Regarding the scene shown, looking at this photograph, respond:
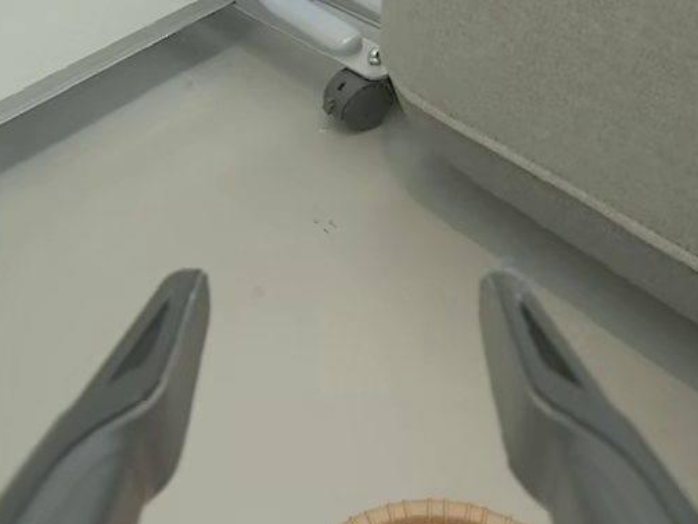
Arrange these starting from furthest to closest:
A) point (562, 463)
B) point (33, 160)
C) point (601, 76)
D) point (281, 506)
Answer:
point (33, 160) → point (281, 506) → point (601, 76) → point (562, 463)

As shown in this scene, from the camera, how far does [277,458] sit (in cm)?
42.2

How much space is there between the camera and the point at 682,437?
0.424 m

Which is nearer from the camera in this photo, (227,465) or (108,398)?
(108,398)

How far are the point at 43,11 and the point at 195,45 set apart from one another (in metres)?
0.195

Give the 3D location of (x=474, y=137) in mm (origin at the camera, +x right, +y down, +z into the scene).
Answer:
(83, -81, 453)

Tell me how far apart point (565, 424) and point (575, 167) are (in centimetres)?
34.5

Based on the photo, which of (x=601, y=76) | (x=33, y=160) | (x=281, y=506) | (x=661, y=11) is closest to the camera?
(x=661, y=11)

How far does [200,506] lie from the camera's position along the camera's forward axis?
402 mm

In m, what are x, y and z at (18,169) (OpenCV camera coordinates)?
(-0.285, -0.080, 0.579)

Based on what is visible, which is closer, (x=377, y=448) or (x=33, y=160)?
(x=377, y=448)

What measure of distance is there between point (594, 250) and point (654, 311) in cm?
7.9

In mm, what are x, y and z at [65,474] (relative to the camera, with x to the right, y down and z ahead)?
(-31, 23, 74)

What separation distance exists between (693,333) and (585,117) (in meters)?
0.190

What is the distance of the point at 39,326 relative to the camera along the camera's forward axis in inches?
18.89

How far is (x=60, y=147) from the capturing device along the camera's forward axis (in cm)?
59.8

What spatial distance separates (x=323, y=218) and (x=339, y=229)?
0.018 m

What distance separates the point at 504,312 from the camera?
10.2cm

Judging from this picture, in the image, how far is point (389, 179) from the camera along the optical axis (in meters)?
0.578

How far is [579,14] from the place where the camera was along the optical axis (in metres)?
0.346

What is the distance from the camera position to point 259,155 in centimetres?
59.4

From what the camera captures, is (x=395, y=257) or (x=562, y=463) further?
(x=395, y=257)
